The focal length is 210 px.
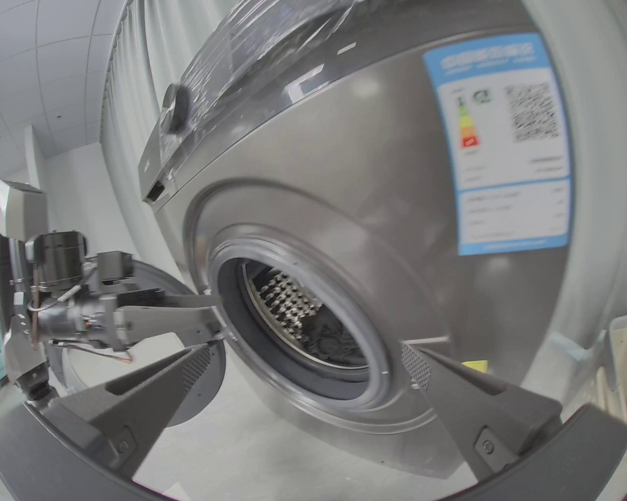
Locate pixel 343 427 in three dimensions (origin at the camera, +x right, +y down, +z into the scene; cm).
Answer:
(6.3, 35.0, 32.8)

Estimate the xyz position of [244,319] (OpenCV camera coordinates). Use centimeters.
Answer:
(-13.9, 14.2, 39.5)

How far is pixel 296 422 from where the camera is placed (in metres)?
0.492

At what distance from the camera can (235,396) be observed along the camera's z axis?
27.22 inches

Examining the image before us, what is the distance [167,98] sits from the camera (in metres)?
0.163

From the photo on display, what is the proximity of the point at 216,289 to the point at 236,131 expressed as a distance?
0.889ft

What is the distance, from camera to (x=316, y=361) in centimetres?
40.3

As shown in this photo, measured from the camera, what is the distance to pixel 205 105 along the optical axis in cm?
14.2

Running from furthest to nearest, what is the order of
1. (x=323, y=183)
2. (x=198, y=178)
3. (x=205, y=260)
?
1. (x=205, y=260)
2. (x=198, y=178)
3. (x=323, y=183)

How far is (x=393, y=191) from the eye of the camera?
112 mm

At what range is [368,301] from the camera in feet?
0.560

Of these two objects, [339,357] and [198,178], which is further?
[339,357]

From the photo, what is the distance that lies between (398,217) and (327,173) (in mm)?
52

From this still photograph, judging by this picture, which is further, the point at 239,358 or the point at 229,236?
the point at 239,358

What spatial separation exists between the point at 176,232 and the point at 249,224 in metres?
0.210

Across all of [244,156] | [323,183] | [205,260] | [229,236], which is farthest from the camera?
[205,260]

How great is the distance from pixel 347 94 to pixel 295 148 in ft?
0.163

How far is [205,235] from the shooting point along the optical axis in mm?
277

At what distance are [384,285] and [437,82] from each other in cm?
13.3

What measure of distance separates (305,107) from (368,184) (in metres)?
0.063

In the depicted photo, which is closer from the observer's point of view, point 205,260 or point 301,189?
point 301,189

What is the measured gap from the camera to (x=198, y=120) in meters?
0.154

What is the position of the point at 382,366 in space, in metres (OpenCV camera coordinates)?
(0.072, 0.119, 0.190)
